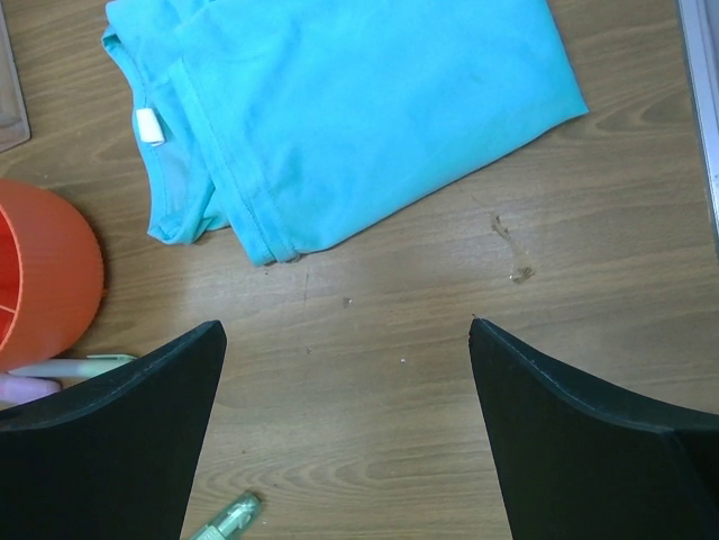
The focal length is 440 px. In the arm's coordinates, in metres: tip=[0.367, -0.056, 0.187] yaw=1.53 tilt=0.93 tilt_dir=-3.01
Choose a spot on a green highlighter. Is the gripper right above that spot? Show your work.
Green highlighter: pixel (238, 516)
Where the gripper would land: (406, 308)
Error right in the picture ≈ -0.129 m
Error up in the picture ≈ -0.158 m
Picture right, in the arm's axes = (cos(yaw), sin(yaw)) = (cos(1.53), sin(1.53)) = (0.041, 0.999)
Picture up, in the arm's axes = (-sin(yaw), cos(yaw)) = (-0.999, 0.041)
Move = error right × picture right + error up × picture up = -0.129 × (0.041, 0.999) + (-0.158) × (-0.999, 0.041) = (0.153, -0.135) m
Goal = tip + move = (0.367, -0.056) + (0.153, -0.135) = (0.520, -0.191) m
Length of the move = √(0.153² + (-0.135)²) = 0.204 m
Lined up (within 0.02 m)? 0.204 ≥ 0.02, so no
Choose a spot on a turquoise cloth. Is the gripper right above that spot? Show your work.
Turquoise cloth: pixel (312, 115)
Where the gripper would land: (406, 308)
Error right in the picture ≈ -0.063 m
Error up in the picture ≈ 0.139 m
Picture right, in the arm's axes = (cos(yaw), sin(yaw)) = (cos(1.53), sin(1.53)) = (0.041, 0.999)
Picture up, in the arm's axes = (-sin(yaw), cos(yaw)) = (-0.999, 0.041)
Move = error right × picture right + error up × picture up = -0.063 × (0.041, 0.999) + 0.139 × (-0.999, 0.041) = (-0.141, -0.057) m
Goal = tip + move = (0.367, -0.056) + (-0.141, -0.057) = (0.226, -0.113) m
Length of the move = √((-0.141)² + (-0.057)²) = 0.152 m
Lined up (within 0.02 m)? 0.152 ≥ 0.02, so no
